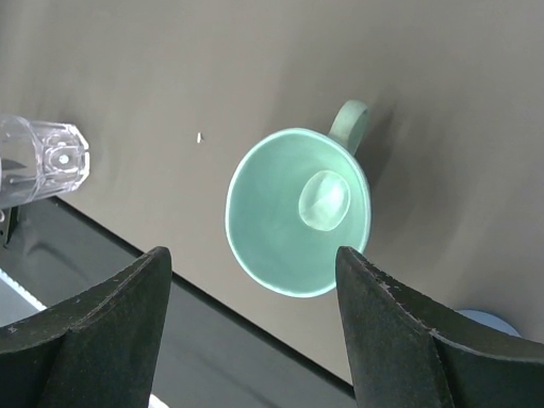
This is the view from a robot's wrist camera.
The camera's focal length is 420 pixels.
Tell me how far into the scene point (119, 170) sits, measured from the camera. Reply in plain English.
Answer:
Maybe 37.1 centimeters.
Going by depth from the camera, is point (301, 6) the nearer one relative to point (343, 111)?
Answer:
No
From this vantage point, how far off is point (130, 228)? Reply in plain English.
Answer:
Its depth is about 37.6 centimeters.
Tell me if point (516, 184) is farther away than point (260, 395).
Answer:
No
